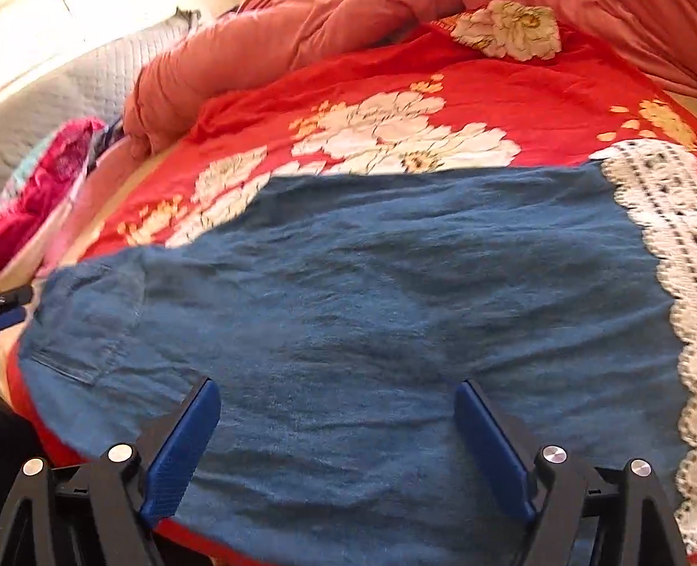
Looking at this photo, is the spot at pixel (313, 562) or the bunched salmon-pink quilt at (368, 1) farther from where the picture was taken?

the bunched salmon-pink quilt at (368, 1)

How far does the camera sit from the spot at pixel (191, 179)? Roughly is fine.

43 cm

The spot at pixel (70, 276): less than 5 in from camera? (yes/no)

no

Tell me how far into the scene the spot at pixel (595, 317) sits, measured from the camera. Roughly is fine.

10 cm

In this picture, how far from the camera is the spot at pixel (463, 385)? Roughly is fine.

10 cm

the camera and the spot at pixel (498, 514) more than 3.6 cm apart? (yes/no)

yes

